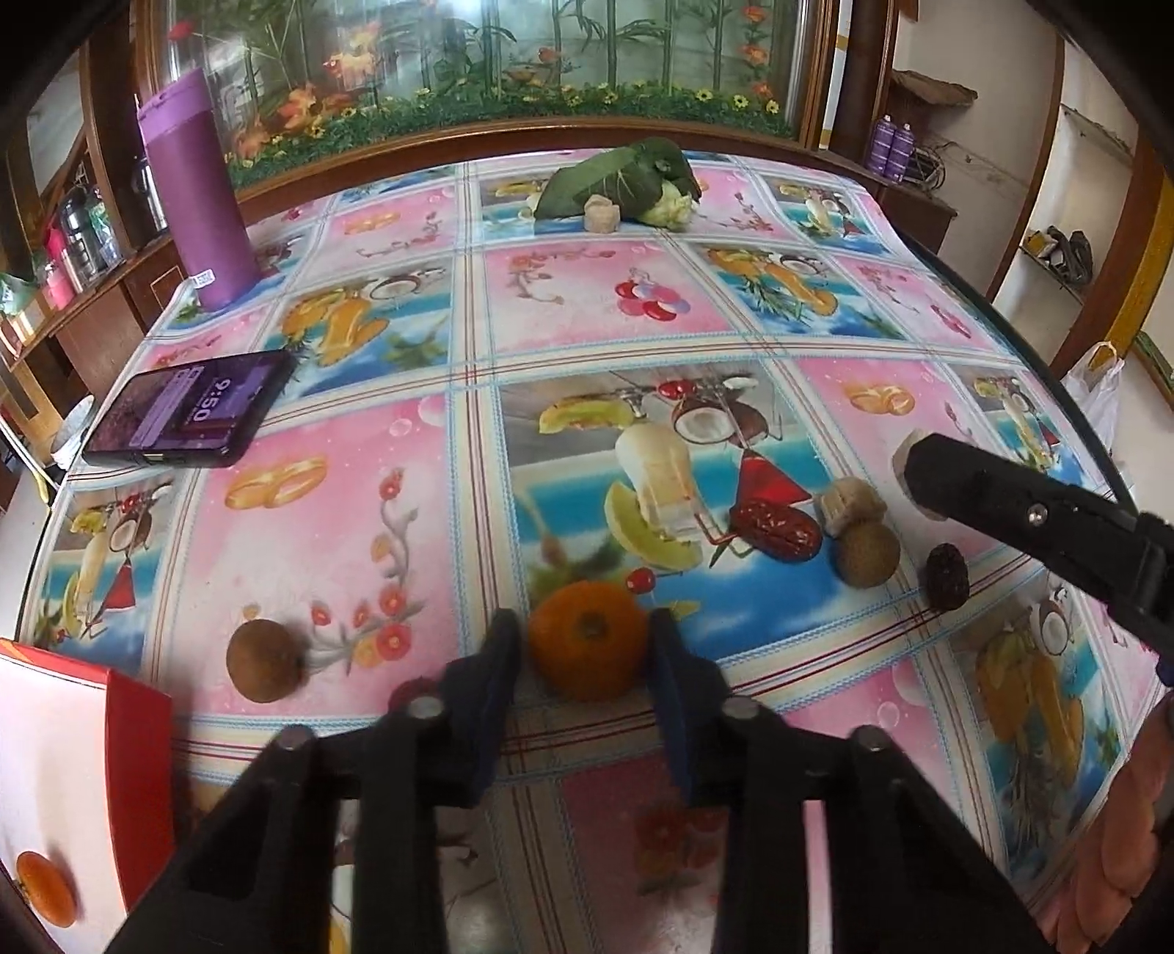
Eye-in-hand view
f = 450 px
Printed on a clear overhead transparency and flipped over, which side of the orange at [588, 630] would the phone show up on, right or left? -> right
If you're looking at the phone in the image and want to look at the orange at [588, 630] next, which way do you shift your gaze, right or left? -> right
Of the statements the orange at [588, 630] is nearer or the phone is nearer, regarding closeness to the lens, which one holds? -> the orange is nearer
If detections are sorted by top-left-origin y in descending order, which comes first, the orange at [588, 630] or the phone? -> the orange
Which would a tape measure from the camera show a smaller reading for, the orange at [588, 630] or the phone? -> the orange
